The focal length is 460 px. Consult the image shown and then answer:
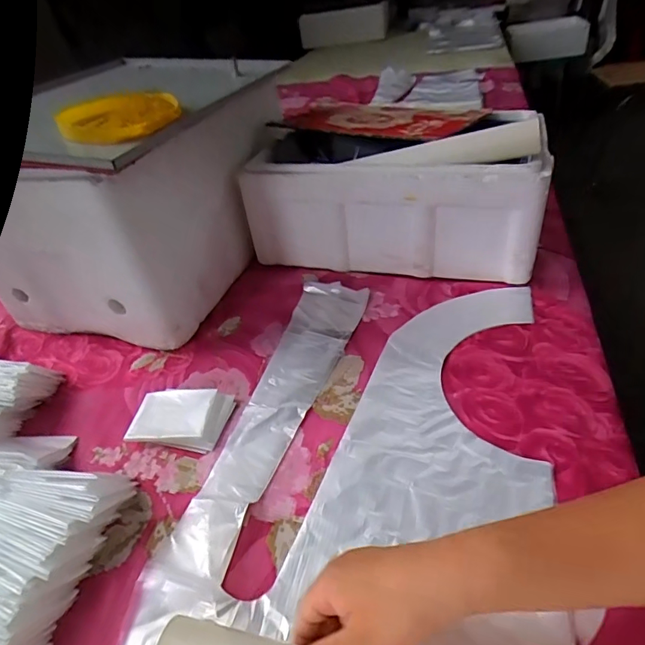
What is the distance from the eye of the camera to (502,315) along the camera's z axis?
22.20 inches

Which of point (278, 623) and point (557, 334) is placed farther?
point (557, 334)

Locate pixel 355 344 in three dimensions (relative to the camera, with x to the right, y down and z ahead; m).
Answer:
(0.040, 0.026, 0.554)

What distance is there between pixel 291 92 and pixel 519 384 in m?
1.387

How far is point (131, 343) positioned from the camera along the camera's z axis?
0.591 meters

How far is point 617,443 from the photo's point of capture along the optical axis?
41.9 centimetres

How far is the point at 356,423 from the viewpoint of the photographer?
1.506ft

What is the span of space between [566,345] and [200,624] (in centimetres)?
45.0

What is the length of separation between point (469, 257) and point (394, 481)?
1.042 feet

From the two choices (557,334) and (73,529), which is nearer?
(73,529)

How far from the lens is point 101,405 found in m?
0.520

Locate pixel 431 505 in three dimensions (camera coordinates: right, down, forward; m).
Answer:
(0.093, 0.156, 0.389)

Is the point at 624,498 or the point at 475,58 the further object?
the point at 475,58

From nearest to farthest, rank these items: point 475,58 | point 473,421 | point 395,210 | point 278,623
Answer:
point 278,623
point 473,421
point 395,210
point 475,58

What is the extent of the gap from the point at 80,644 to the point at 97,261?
0.354 metres

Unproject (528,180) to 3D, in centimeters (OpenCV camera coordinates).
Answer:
(23.4, -16.2, 52.0)

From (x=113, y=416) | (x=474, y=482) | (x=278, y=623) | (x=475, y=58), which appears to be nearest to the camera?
(x=278, y=623)

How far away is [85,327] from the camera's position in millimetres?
606

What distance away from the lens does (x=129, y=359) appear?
0.576 meters

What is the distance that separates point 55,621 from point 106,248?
1.112 ft

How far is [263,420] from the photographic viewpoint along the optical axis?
1.561 feet

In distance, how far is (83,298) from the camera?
0.556 m

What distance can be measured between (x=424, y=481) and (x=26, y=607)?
32.0 cm
